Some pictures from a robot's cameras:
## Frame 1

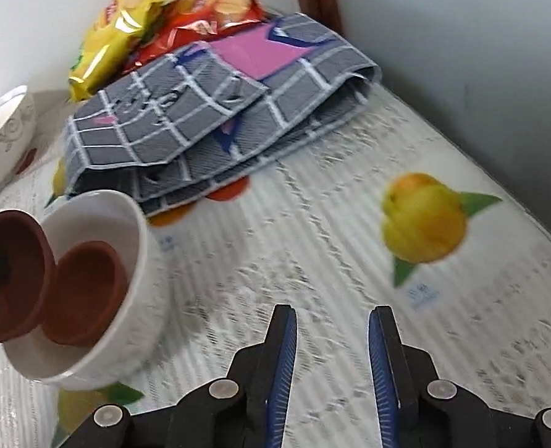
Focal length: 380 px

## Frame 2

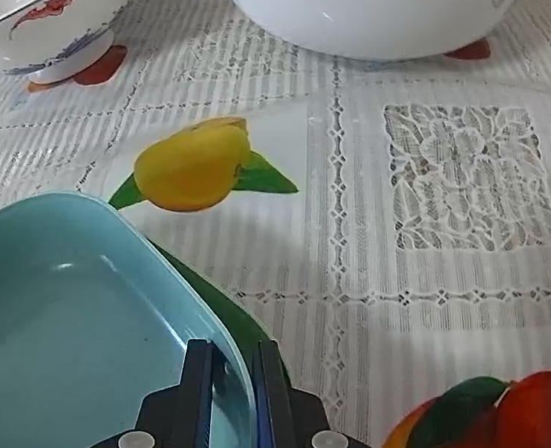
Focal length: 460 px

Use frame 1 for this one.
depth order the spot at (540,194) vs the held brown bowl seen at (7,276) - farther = the spot at (540,194)
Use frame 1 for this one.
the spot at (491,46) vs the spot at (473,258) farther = the spot at (491,46)
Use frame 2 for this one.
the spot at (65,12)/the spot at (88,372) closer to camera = the spot at (88,372)
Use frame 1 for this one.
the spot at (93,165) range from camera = 0.236 m
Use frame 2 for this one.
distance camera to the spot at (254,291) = 0.178 m
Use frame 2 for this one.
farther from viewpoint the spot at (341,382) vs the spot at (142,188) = the spot at (142,188)
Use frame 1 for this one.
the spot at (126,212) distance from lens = 0.211 m
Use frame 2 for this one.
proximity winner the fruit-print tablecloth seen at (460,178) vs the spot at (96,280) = the spot at (96,280)
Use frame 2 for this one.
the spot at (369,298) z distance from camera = 0.170 m
